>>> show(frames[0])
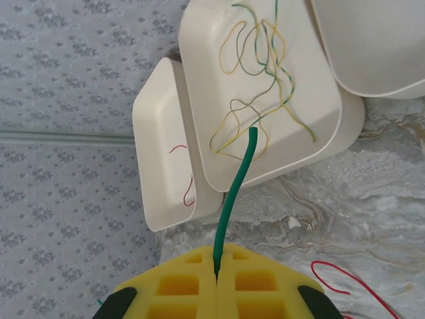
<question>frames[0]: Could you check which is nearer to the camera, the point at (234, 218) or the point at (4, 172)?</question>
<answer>point at (234, 218)</answer>
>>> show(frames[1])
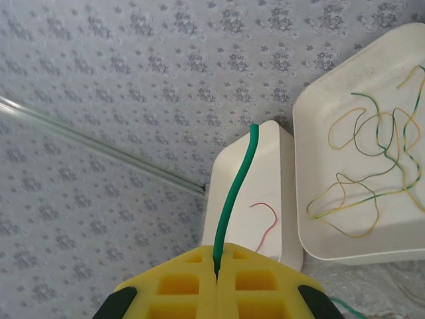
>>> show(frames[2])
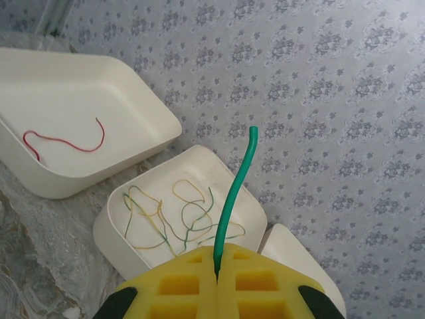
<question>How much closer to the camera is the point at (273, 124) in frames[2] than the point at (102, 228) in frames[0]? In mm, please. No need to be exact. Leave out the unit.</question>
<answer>194</answer>
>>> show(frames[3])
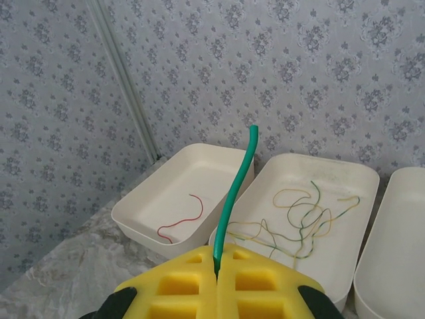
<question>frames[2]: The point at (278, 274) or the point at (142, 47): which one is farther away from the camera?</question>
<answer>point at (142, 47)</answer>
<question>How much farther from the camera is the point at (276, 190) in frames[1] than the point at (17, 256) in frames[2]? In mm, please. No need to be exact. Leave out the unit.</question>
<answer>295</answer>
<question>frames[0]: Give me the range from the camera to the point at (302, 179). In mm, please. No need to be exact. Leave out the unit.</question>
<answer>379</answer>
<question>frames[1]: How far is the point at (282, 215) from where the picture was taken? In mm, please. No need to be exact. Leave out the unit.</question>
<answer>471</answer>
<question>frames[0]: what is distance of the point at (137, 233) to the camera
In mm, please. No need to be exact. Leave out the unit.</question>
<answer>840</answer>
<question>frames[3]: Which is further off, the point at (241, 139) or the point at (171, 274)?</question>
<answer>point at (241, 139)</answer>
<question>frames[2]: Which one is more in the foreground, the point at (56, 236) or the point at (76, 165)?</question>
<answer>point at (56, 236)</answer>
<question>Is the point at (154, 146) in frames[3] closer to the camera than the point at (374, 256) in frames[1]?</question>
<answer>no</answer>
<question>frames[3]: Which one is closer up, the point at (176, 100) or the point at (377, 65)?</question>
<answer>point at (377, 65)</answer>
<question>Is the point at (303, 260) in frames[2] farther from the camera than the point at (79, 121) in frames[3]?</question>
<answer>no</answer>
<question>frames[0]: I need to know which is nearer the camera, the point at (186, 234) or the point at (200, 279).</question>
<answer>point at (200, 279)</answer>
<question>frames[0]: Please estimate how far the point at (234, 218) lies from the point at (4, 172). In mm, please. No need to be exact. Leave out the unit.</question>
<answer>652</answer>
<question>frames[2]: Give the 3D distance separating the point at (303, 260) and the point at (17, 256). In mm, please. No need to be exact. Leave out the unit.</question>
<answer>599</answer>
